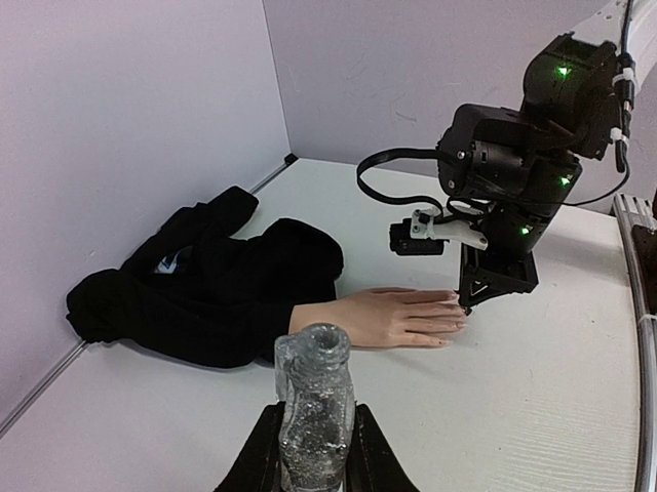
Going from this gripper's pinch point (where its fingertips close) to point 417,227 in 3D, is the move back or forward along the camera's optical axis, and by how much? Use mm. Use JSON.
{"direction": "forward", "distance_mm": 224}

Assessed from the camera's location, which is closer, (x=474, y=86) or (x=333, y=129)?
(x=474, y=86)

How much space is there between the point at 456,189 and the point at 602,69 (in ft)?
0.49

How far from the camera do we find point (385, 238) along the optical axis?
0.54 m

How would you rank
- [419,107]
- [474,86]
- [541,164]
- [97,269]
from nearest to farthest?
[541,164] < [97,269] < [474,86] < [419,107]

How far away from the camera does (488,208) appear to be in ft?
0.96

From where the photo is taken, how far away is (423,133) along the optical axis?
661mm

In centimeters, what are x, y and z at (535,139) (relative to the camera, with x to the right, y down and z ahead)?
(15.8, -7.3, 21.5)

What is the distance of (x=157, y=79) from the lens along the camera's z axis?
0.50m

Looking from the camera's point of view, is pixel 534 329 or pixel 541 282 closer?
pixel 534 329

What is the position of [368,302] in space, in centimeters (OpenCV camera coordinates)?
(5.6, 7.4, 39.8)

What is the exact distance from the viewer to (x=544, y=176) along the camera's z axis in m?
0.23

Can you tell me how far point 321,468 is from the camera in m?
0.06

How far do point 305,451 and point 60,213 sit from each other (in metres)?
0.51

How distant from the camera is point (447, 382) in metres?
0.33

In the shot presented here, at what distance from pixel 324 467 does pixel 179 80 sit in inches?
24.56

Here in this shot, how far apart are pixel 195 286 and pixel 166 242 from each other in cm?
11.0

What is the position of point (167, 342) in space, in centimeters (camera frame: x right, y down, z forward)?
(-18.7, 12.8, 39.1)

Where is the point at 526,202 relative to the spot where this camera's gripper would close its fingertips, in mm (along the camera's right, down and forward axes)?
(168, -82, 156)

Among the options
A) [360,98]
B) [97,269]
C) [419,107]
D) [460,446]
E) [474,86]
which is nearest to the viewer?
[460,446]

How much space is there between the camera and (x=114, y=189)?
0.48 meters

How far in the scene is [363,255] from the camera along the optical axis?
513 mm

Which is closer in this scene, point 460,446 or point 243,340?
point 460,446

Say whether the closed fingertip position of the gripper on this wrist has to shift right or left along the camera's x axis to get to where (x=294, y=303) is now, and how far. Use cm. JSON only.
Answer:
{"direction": "left", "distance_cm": 3.0}

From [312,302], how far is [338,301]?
0.03 metres

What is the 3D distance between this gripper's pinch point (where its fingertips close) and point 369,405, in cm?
26.9

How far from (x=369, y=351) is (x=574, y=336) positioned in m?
0.26
